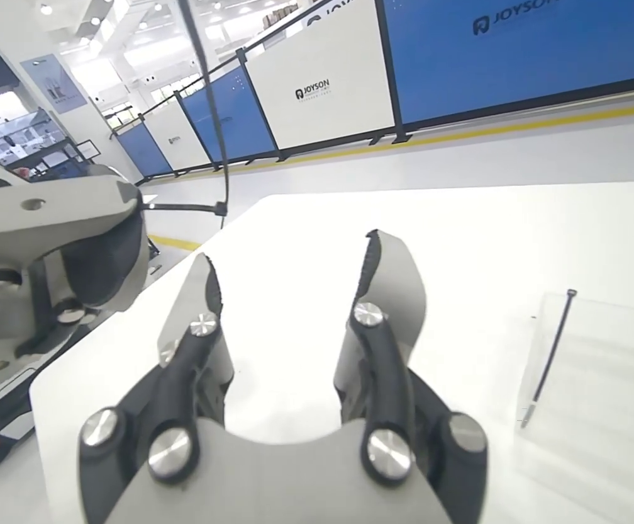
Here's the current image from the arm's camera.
What's the front-to-back distance from the spot at pixel (403, 147) to the spot at pixel (145, 93), relative to the camera? No need to be exact. -> 2.4 metres
What's the front-to-back distance from the spot at pixel (562, 340) to the spot at pixel (272, 102), relative to the camera? No need to be exact. -> 2.4 metres
What's the front-to-back distance from the spot at pixel (562, 492) to the spot at pixel (304, 137), relative to the camera? No need to be exact. -> 2.5 metres
distance from camera to the spot at pixel (454, 131)? No need to be exact. -> 2.0 metres
What distance separates the spot at pixel (145, 93) from the spot at pixel (272, 102)? No need to be exact. -> 3.4 metres
How far apart, point to point, are the spot at pixel (562, 340) and the spot at pixel (454, 131)? No need to be exact. -> 2.2 metres
